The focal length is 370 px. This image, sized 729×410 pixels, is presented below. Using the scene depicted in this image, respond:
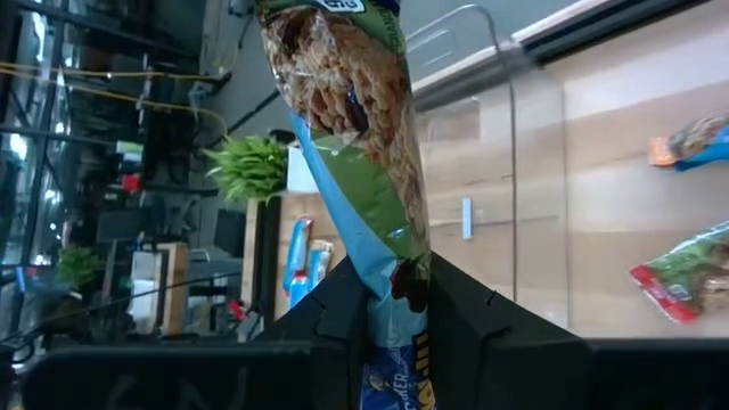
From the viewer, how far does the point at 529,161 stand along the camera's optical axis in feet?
1.020

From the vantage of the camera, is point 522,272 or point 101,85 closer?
point 522,272

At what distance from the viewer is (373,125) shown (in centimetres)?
7.3

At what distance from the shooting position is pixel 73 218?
141.02 inches

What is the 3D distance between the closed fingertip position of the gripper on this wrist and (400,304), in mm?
32

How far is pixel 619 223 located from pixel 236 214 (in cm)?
207.8

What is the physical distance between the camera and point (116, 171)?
3778 mm

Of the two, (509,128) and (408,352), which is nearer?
(408,352)

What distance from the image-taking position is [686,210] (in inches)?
8.82

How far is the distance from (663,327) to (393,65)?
10.17 inches

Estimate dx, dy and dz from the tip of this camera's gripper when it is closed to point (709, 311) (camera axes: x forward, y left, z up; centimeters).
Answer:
(10.1, -18.8, -4.4)

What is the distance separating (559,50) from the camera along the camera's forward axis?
294mm

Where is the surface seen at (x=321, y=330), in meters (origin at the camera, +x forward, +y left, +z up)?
(0.061, 0.007, -0.021)

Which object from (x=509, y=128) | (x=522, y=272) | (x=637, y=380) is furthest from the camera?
(x=509, y=128)

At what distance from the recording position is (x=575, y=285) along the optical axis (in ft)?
0.889

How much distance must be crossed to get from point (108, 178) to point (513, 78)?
436.1 cm

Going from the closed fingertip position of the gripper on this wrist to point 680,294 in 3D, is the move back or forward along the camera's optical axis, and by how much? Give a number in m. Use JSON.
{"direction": "forward", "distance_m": 0.105}

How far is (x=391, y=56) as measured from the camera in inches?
2.89

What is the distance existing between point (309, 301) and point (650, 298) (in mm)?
256

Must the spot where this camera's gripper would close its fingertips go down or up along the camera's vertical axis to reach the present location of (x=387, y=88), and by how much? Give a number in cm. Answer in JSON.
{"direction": "up", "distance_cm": 4.1}

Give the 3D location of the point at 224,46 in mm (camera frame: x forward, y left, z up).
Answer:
(4485, 1665, 1906)

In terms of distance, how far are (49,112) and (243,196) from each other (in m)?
4.233

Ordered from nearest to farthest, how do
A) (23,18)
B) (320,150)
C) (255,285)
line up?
(320,150)
(255,285)
(23,18)

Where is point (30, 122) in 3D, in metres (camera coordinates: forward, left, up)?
(3.455, 3.117, 0.757)

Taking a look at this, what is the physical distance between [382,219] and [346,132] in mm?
19

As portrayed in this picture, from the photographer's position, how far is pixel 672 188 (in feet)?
0.756

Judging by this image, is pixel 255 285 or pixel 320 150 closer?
pixel 320 150
